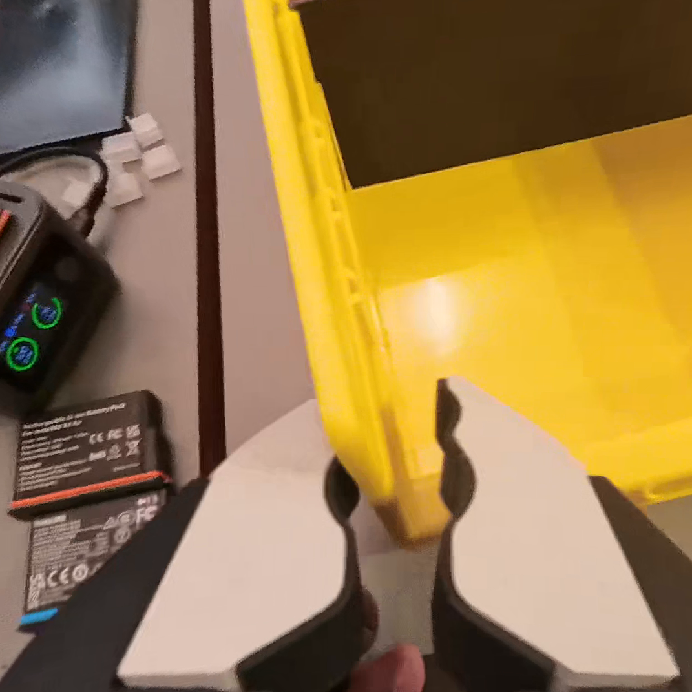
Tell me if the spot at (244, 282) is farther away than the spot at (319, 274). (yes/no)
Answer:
Yes
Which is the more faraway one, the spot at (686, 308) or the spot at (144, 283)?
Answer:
The spot at (144, 283)
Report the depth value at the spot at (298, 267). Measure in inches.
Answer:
Approx. 3.9 inches
